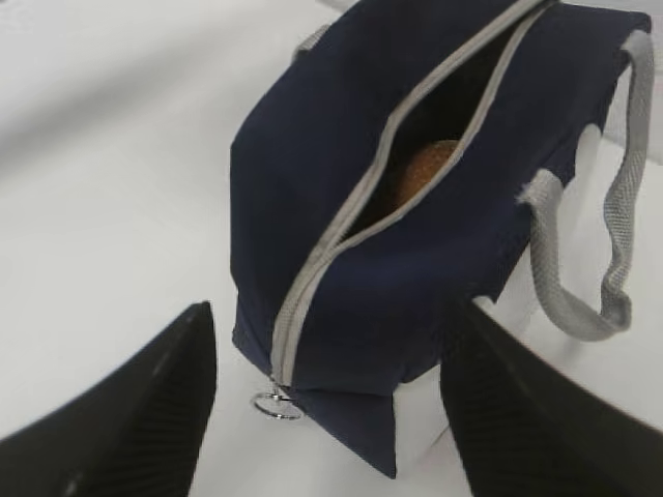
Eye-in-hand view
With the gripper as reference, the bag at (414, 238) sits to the right.
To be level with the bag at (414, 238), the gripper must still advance 2 in.
